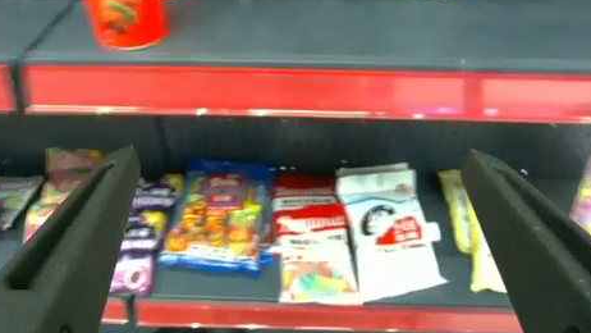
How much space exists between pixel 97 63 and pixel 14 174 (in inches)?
25.74

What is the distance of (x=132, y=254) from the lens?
26.03 inches

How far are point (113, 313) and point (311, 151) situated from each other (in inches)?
17.39

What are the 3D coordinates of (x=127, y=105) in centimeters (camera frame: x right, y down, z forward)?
(-14.6, -5.2, 35.9)

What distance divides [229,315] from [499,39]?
499 millimetres

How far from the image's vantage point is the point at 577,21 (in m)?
0.437

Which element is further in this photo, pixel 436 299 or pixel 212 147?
pixel 212 147

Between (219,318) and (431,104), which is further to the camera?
(219,318)

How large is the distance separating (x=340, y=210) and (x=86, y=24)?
47.2 cm

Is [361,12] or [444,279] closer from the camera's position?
[361,12]

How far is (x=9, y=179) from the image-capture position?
2.612 ft

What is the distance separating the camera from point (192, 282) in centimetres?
64.4

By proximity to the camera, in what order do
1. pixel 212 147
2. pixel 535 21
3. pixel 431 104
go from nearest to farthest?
pixel 431 104 → pixel 535 21 → pixel 212 147

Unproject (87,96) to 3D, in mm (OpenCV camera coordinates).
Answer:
(-180, -60, 356)

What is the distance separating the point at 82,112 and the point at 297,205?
435mm

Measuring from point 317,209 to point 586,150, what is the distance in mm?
534

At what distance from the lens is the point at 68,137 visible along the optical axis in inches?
31.01

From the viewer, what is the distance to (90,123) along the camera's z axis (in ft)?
2.525

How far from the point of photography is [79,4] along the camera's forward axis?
0.448 meters

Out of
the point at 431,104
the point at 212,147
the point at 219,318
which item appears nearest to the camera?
the point at 431,104

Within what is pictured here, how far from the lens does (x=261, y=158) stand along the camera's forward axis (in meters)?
0.812

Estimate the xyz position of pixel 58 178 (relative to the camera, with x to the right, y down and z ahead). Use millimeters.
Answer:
(-457, 24, 784)

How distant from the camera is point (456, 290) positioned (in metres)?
0.669
